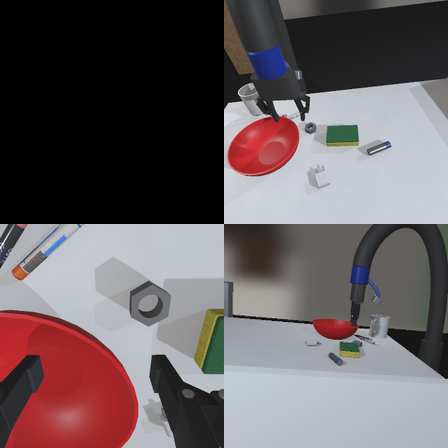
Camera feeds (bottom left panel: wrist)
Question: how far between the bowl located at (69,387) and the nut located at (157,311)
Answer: about 13.5 cm

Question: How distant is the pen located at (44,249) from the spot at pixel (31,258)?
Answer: about 1.3 cm

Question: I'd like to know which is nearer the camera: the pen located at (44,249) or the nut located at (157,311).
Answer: the pen

